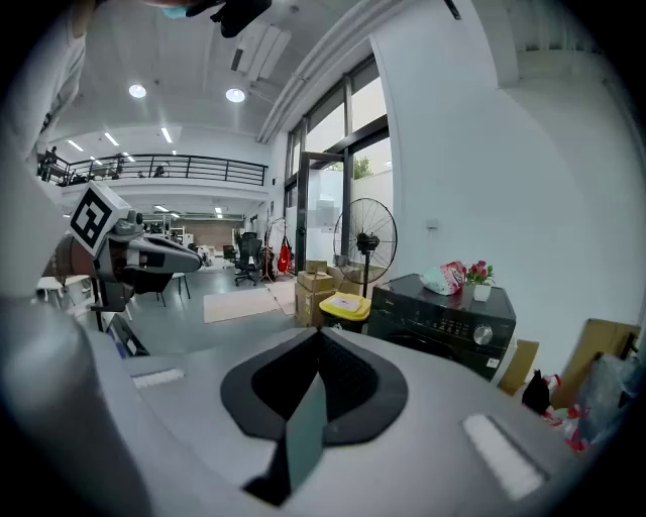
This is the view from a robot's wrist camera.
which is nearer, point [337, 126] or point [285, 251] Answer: point [337, 126]
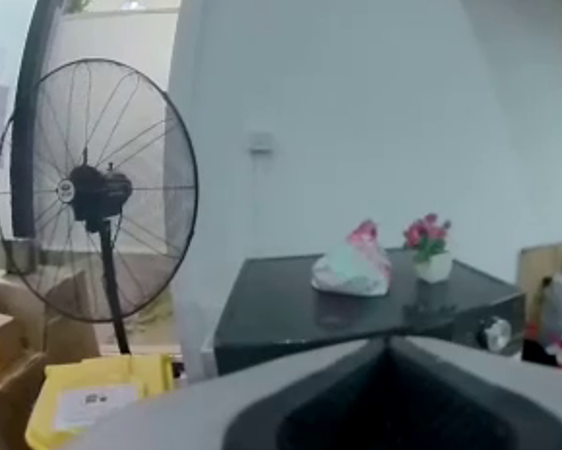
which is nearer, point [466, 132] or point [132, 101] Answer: point [132, 101]
